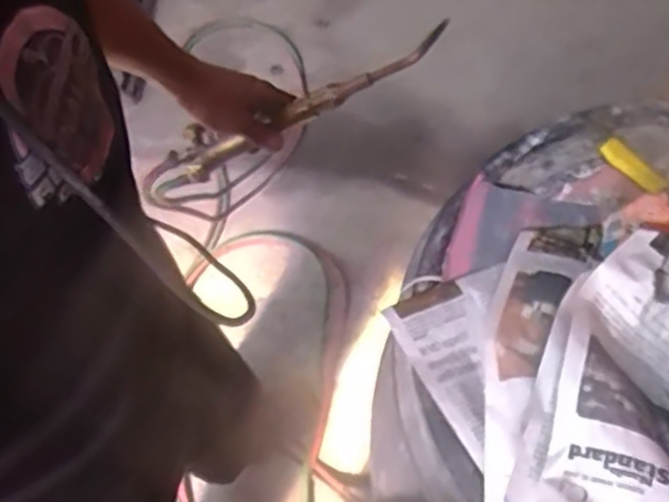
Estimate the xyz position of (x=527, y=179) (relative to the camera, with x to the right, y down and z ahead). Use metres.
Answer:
(0.152, -0.057, 0.587)

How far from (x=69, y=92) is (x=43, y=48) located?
21 millimetres

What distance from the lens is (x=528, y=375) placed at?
45.5cm

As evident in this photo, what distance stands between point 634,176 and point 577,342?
20.8cm

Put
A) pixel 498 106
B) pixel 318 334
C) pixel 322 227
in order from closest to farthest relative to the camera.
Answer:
pixel 318 334, pixel 322 227, pixel 498 106

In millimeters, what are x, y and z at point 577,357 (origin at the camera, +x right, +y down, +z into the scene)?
(134, 59, 409)

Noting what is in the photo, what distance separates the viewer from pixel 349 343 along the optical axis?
1513 millimetres

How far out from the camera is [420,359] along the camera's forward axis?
0.490 metres

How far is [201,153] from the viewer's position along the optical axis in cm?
83.4

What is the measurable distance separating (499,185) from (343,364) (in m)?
0.965

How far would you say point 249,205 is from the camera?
1782 millimetres

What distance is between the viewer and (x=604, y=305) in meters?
0.450

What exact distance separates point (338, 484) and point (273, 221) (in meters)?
0.668

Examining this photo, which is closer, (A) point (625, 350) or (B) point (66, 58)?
(B) point (66, 58)

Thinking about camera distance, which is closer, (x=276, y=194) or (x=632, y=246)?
(x=632, y=246)

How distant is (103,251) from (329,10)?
1.992 m

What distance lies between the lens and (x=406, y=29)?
2.188 m

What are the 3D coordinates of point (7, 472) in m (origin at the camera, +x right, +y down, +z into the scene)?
(-0.147, 0.100, 0.337)

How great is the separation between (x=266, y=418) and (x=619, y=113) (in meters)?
0.981

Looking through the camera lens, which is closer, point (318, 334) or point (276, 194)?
point (318, 334)

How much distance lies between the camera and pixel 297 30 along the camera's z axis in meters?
2.149

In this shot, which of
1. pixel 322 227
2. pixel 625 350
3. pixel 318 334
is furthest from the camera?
pixel 322 227

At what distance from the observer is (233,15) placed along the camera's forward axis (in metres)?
2.232
